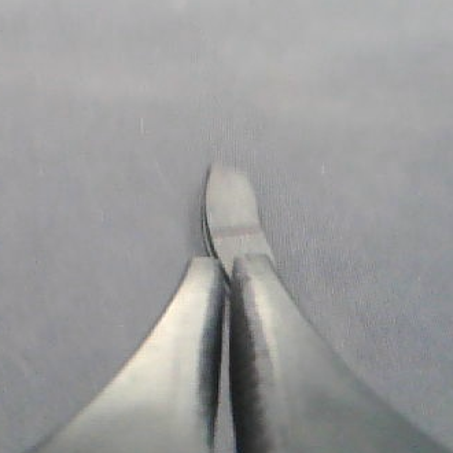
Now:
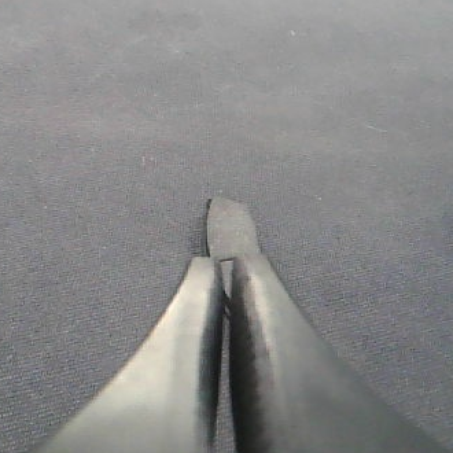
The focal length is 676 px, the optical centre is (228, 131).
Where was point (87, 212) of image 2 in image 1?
[83, 177]
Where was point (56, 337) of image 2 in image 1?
[51, 308]
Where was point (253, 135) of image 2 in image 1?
[257, 98]
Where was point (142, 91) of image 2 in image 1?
[142, 47]
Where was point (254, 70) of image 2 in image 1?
[260, 27]
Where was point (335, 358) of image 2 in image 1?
on the gripper
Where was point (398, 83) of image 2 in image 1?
[409, 45]
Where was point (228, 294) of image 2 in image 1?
on the gripper
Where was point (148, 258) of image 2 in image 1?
[146, 228]
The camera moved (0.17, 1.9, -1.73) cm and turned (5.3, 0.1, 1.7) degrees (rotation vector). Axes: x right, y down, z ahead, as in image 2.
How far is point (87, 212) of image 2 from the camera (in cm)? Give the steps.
Match in image 1: (83, 177)
Lens distortion: small
With the camera's turn undone = (83, 177) rotated by (-5.3, -0.1, -1.7) degrees = (83, 245)
Disparity in y = 245 - 212 = 33 px
Pixels from centre = 245 - 131 = 114 px
Depth = (focal length * move down - pixels from centre * move ahead) / disparity = (676 * 1.9 - 114 * (-1.73)) / 33 = (1284.4 - (-197.22)) / 33 = 1481.62 / 33 = 44.9 cm
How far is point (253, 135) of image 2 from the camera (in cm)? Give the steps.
Match in image 1: (257, 98)
Lens distortion: small
With the camera's turn undone = (257, 98) rotated by (-5.3, -0.1, -1.7) degrees = (256, 160)
Disparity in y = 160 - 135 = 25 px
Pixels from centre = 160 - 131 = 29 px
Depth = (focal length * move down - pixels from centre * move ahead) / disparity = (676 * 1.9 - 29 * (-1.73)) / 25 = (1284.4 - (-50.17)) / 25 = 1334.57 / 25 = 53.4 cm
